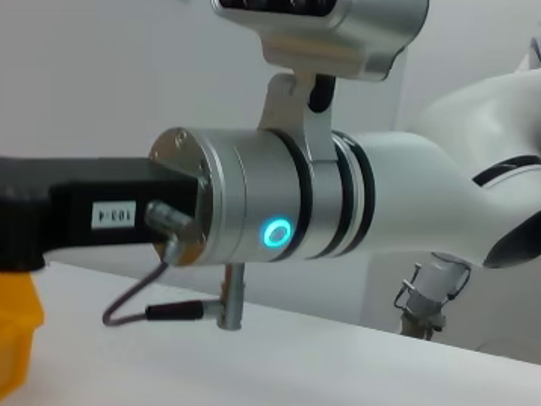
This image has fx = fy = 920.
### Estimate depth: the point at (55,77).
About 81.1 cm.

### Quick one: depth of the point at (367,355)?
About 70.8 cm.

### Does the point at (5,20) fall at a range of less than 41 cm from the camera? (yes/no)
No.

